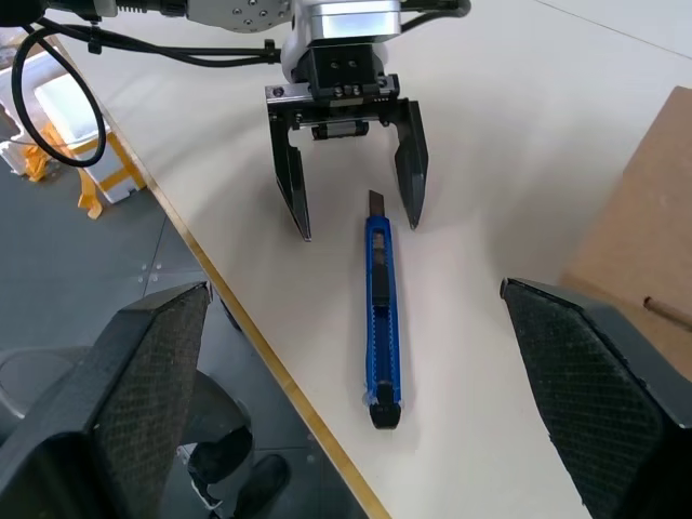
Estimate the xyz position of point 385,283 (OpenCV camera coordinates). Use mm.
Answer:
(28, 17, 223)

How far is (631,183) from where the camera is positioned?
0.181 metres

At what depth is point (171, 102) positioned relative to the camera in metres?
0.362

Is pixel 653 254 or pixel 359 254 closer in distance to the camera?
pixel 653 254

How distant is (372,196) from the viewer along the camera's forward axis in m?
0.269

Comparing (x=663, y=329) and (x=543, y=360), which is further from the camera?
(x=663, y=329)

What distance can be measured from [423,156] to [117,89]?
29.3 cm

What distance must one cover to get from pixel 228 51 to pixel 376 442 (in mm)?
302

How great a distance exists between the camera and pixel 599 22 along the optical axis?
0.367 m

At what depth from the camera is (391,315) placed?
8.49 inches

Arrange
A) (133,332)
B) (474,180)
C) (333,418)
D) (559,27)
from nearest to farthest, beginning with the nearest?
1. (133,332)
2. (333,418)
3. (474,180)
4. (559,27)

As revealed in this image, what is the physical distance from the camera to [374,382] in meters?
0.195

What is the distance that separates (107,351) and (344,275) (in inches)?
7.01

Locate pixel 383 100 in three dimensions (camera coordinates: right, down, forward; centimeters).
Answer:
(3.0, -8.9, 24.9)

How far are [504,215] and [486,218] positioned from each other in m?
0.011

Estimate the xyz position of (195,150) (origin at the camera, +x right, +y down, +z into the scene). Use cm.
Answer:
(-10.3, -7.6, 32.1)

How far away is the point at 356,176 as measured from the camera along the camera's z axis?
0.283 metres

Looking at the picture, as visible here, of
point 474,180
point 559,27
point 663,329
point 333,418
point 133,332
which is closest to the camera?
point 133,332

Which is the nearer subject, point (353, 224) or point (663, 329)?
point (663, 329)

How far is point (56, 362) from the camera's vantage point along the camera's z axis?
0.327 metres

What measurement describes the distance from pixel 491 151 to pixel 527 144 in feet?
0.082

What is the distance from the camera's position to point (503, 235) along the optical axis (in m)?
0.241
